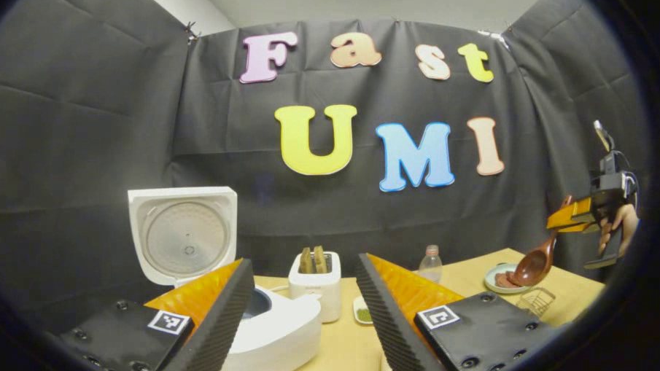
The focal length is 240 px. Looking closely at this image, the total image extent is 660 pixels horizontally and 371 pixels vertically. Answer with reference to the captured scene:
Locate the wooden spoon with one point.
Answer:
(534,264)

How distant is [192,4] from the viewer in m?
1.549

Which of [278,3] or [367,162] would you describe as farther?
[278,3]

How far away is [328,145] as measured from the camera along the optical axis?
3.249 feet

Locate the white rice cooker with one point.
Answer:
(268,337)

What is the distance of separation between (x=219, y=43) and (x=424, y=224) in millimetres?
1558

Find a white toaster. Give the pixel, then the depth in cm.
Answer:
[316,283], 54.4 cm

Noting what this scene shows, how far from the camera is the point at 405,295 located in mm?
103

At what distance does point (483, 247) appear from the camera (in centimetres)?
93.9

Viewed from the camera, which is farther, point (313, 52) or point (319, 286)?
point (313, 52)

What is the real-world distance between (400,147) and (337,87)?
16.82 inches

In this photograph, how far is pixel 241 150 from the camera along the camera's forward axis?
3.205 feet

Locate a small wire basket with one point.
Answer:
(534, 301)

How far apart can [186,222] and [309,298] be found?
0.316 meters

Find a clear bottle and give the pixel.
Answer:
[430, 263]

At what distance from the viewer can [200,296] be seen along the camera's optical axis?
0.093 m

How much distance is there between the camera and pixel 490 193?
3.109 ft

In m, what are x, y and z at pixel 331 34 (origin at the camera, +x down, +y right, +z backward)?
(-0.910, 0.037, -1.005)

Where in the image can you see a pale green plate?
[498,279]

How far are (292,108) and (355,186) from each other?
19.03 inches

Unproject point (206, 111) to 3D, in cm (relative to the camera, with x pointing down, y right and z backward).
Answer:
(-40.6, -60.7, -98.1)

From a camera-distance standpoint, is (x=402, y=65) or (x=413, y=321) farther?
(x=402, y=65)

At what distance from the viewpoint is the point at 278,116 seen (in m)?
0.976
